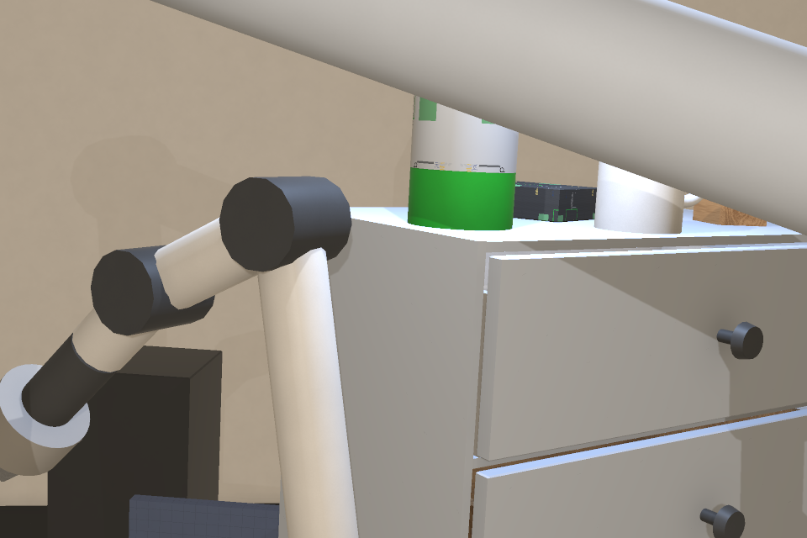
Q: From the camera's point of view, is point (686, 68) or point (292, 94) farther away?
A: point (292, 94)
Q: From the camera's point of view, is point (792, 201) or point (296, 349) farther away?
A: point (296, 349)
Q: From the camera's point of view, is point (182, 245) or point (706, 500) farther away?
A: point (706, 500)
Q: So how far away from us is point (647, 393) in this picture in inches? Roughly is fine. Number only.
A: 28
